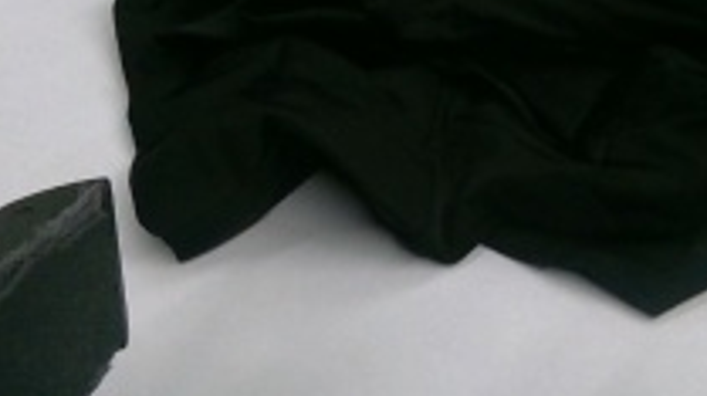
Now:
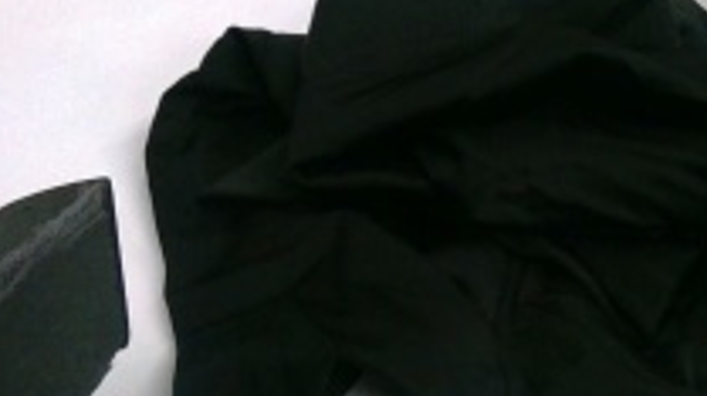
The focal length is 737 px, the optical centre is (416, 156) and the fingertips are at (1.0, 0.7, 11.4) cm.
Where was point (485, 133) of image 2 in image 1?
out of view
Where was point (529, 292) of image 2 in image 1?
[457, 109]
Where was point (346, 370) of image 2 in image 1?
[293, 166]
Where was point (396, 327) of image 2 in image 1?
[327, 107]
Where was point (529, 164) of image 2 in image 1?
out of view
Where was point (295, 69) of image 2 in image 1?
out of view
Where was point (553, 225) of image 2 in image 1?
[476, 40]
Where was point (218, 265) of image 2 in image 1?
[177, 90]
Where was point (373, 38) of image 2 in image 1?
out of view
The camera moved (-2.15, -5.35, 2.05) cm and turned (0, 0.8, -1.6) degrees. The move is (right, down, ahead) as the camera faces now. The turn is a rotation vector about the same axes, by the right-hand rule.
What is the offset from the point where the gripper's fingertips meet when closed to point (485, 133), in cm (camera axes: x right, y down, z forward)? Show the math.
In image 1: out of view, so can't triangulate
Depth by eye: about 21.0 cm
Right of the camera = (x - centre x) * depth / focal length = (485 - 416) * 21.0 / 737 = 2.0 cm
Down from the camera = (y - centre y) * depth / focal length = (133 - 156) * 21.0 / 737 = -0.7 cm
From the fingertips = (right, down, depth) - fingertips = (2.0, -0.7, 21.0) - (1.0, 0.7, 11.4) = (1.0, -1.4, 9.6) cm
Between the fingers? no
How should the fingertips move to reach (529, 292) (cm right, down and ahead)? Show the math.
In image 1: (457, 109)
Lens distortion: small
With the camera's turn undone = (457, 109) rotated by (0, -0.8, 1.6) degrees = (448, 110)
Disparity in y = 110 - 292 = -182 px
Pixels from centre = 110 - 156 = -46 px
Depth = (focal length * move down - pixels from centre * move ahead) / disparity = (737 * (-5.35) - (-46) * 2.05) / (-182) = (-3942.95 - (-94.3)) / (-182) = -3848.65 / (-182) = 21.1 cm
Right of the camera = (x - centre x) * depth / focal length = (529 - 416) * 21.1 / 737 = 3.2 cm
Down from the camera = (y - centre y) * depth / focal length = (292 - 156) * 21.1 / 737 = 3.9 cm
From the fingertips = (right, down, depth) - fingertips = (3.2, 3.9, 21.1) - (1.0, 0.7, 11.4) = (2.2, 3.2, 9.7) cm
Between the fingers? no
